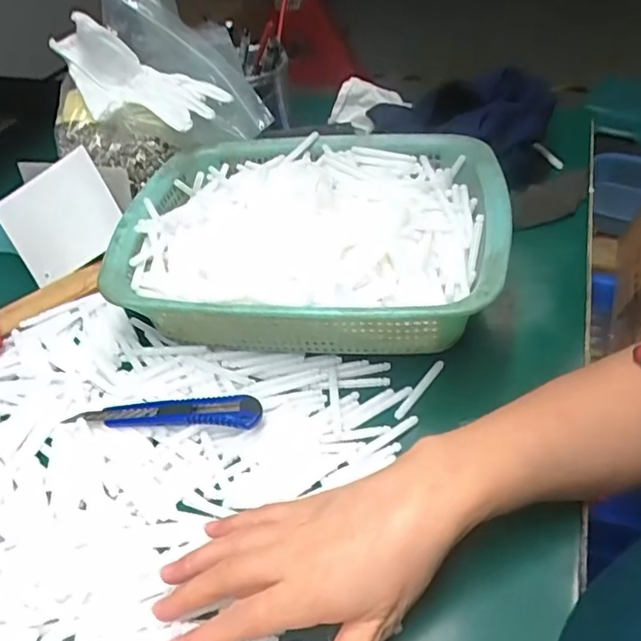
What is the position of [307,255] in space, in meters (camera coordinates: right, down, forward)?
(-0.009, -0.047, 0.409)

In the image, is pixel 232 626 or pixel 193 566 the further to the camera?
pixel 193 566

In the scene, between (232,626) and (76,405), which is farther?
(76,405)

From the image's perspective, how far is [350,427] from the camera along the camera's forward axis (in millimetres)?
393

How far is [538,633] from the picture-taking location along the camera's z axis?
0.307 meters

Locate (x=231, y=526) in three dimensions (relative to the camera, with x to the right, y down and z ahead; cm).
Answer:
(-5.1, 11.8, 32.7)

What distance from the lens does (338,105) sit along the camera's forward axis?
591mm

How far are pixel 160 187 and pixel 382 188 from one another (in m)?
0.188

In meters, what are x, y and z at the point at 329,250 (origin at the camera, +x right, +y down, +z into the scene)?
(0.006, -0.051, 0.414)

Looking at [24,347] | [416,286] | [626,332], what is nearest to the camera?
[416,286]

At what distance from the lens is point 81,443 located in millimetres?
391

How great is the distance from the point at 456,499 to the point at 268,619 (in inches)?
4.28

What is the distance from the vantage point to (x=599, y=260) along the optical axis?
135.7cm

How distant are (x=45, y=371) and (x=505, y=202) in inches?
14.42

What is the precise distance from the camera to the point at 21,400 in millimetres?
425

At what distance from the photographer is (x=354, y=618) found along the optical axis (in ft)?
0.909

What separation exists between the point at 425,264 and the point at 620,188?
115.3cm

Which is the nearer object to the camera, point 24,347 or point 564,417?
point 564,417

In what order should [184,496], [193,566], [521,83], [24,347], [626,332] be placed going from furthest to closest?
[626,332]
[521,83]
[24,347]
[184,496]
[193,566]

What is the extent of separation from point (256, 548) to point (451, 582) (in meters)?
0.116

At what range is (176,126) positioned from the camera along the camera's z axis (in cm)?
48.5

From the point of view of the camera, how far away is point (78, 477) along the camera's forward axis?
0.379 metres

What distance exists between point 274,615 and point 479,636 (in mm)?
116
